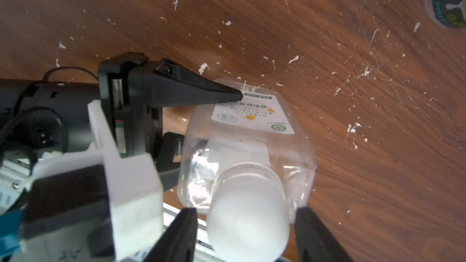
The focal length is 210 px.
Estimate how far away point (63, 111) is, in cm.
14.5
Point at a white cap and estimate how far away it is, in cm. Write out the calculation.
Position in the image: (248, 227)
Edges: (206, 225), (288, 218)
Size in pixels = √((288 − 206)² + (225 − 218)²) = 82 px
True size ≈ 4.0 cm
Depth = focal length × true size / size in pixels = 210 × 4.0 / 82 = 10.2 cm
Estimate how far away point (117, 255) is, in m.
0.094
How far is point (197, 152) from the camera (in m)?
0.127
